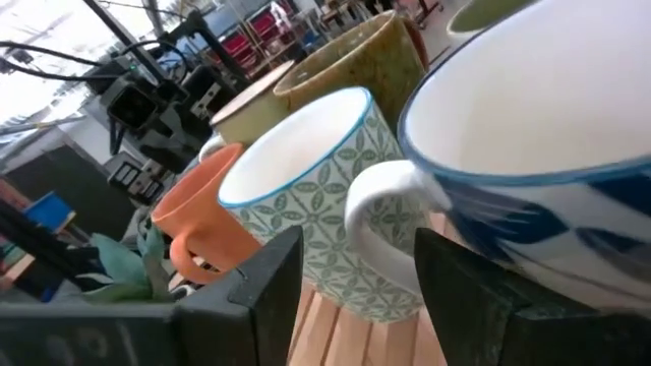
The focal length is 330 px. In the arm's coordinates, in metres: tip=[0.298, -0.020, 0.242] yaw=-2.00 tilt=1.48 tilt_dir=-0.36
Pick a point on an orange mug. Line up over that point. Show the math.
Orange mug: at (188, 215)
Going straight down, the gripper lands at: (363, 240)
Offset right in the picture ≈ -0.124 m
Offset up in the picture ≈ 0.105 m
Picture right, in the arm's axes = (cos(yaw), sin(yaw)) = (cos(-2.00), sin(-2.00)) = (-0.416, -0.909)
Picture up, in the arm's axes = (-sin(yaw), cos(yaw)) = (0.909, -0.416)
Move = offset right * picture right + offset up * picture up = -0.124 * (-0.416, -0.909) + 0.105 * (0.909, -0.416) = (0.147, 0.069) m
Goal = tip + move = (0.298, -0.020) + (0.147, 0.069) = (0.445, 0.049) m
Length of the move = sqrt(0.147^2 + 0.069^2) = 0.162 m
Lined up before the move (within 0.02 m)? 0.162 >= 0.02, so no
